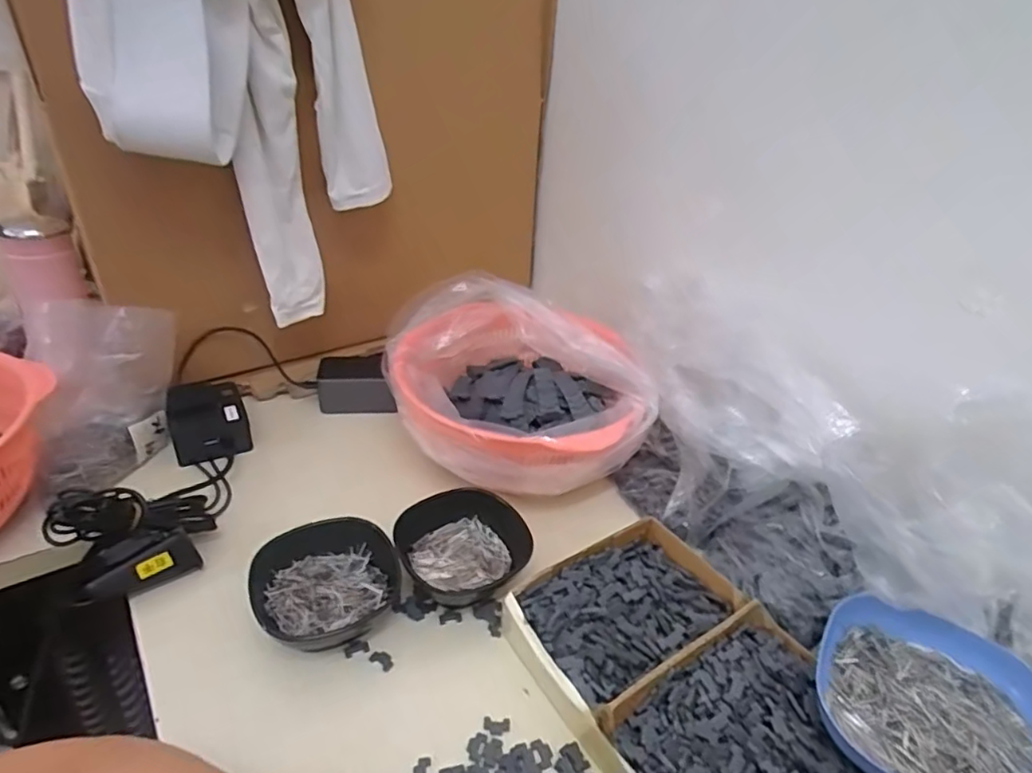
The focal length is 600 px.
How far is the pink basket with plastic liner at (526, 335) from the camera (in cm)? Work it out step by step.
Edge pixels: (393, 329), (639, 447)
True size ≈ 28.6 cm
Size in pixels = sqrt((639 - 393)^2 + (447 - 329)^2) = 273 px
Depth = focal length * true size / size in pixels = 600 * 28.6 / 273 = 62.9 cm
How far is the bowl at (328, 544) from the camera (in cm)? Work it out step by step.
Edge pixels: (247, 582), (401, 582)
True size ≈ 12.3 cm
Size in pixels = 401 - 247 = 154 px
Depth = focal length * true size / size in pixels = 600 * 12.3 / 154 = 47.9 cm
